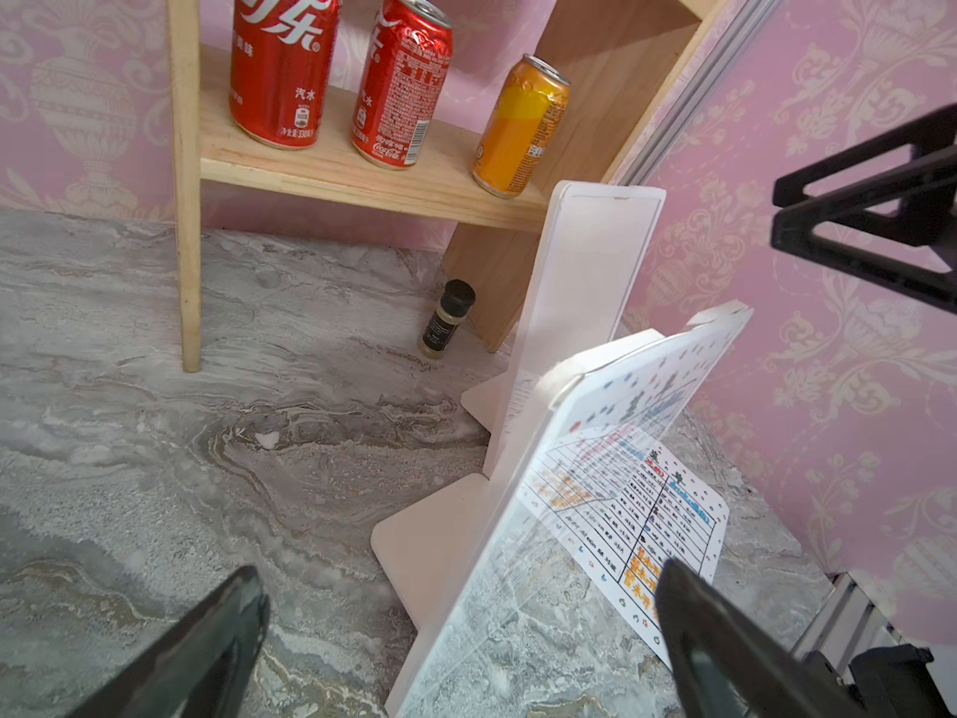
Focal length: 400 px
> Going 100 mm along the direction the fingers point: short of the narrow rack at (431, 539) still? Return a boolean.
True
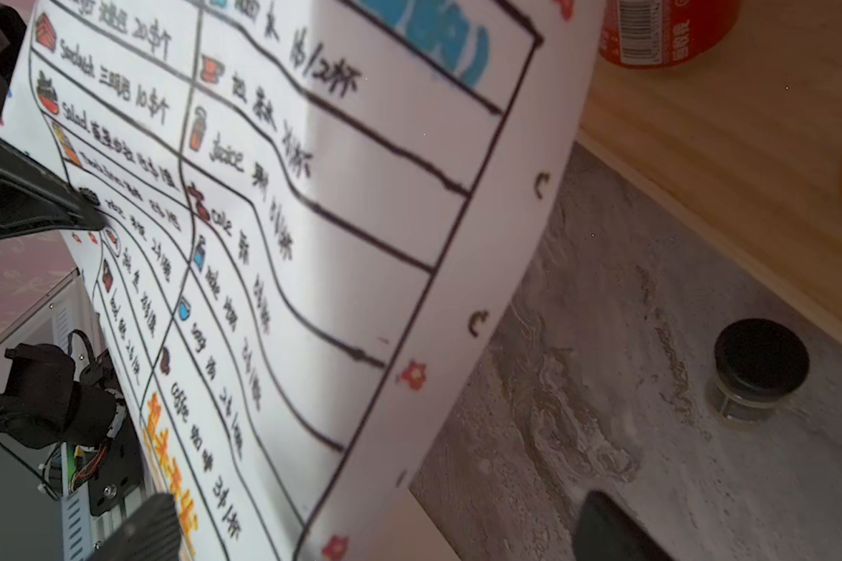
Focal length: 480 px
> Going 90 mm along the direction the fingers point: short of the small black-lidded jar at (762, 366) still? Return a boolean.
True
